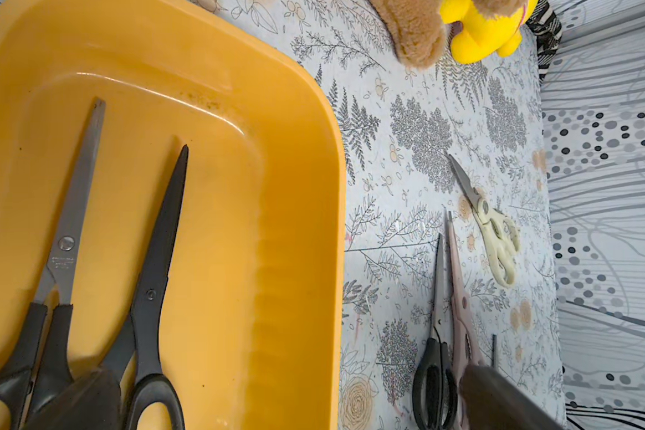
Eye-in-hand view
forward reach from the fingertips to the orange-yellow storage box @ (285, 194) ... 138 mm.
L/R offset from the jaws to the orange-yellow storage box @ (285, 194) ... Right: 2 mm.
